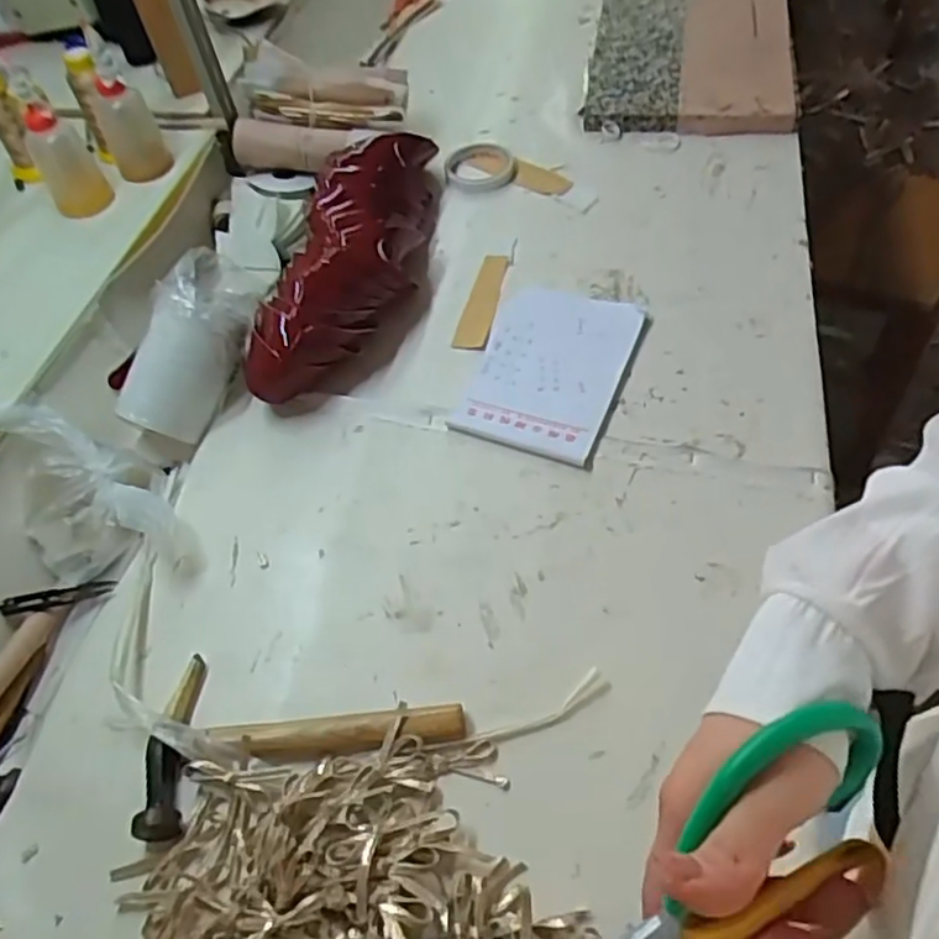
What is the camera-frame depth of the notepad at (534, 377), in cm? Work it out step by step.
Opposite edges: (579, 294), (516, 447)
Actual span across the view ≈ 17.2 cm
Apparent span = sqrt((579 - 516)^2 + (447 - 294)^2) = 165 px
Focal length ≈ 770 px
Distance = focal length * actual span / apparent span = 770 * 17.2 / 165 = 80.3 cm
